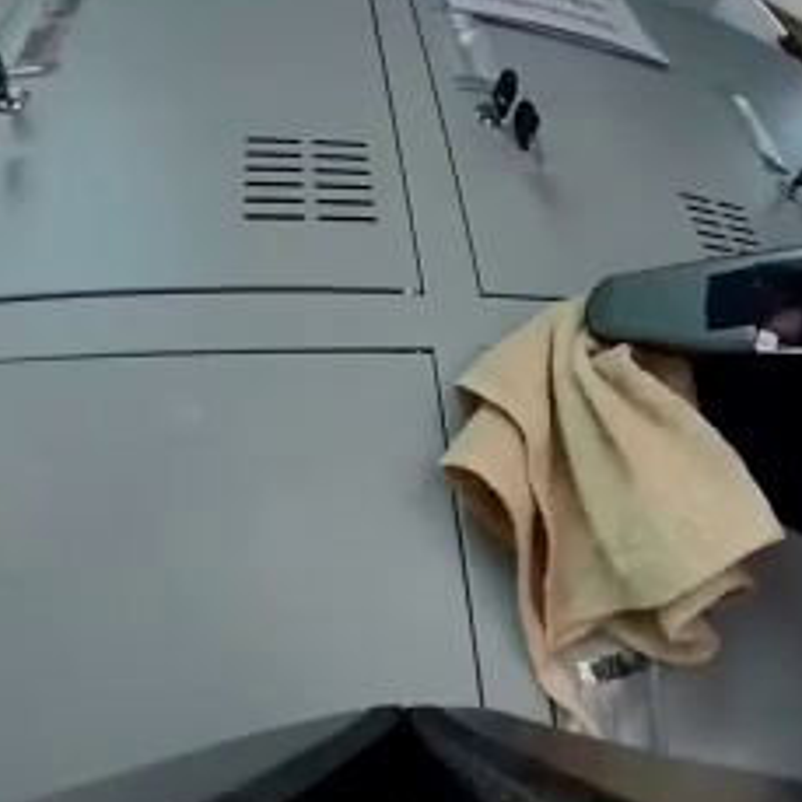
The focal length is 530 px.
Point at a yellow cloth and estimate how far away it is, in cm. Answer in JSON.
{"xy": [572, 422], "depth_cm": 19.2}
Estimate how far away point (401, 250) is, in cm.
25.2
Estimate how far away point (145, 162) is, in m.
0.24
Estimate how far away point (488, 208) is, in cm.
27.5
